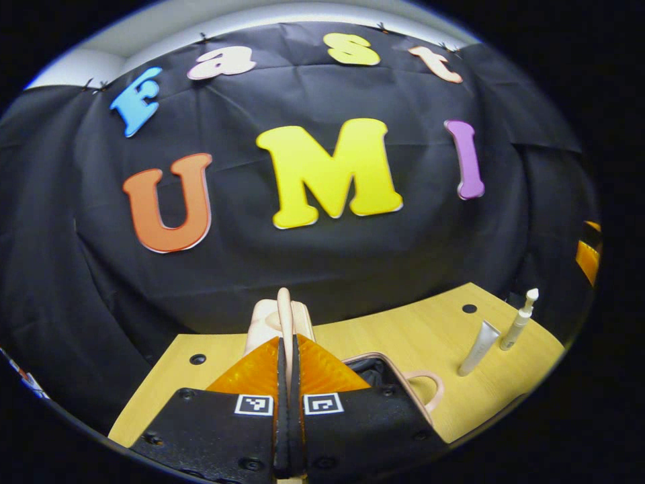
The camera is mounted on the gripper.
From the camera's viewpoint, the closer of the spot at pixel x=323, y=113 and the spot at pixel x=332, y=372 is the spot at pixel x=332, y=372.
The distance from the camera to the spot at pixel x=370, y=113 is 47.2 cm.
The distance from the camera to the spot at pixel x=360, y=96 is 45.5 cm.
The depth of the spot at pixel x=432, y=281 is 63.1 cm.
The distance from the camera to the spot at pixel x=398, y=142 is 50.3 cm.
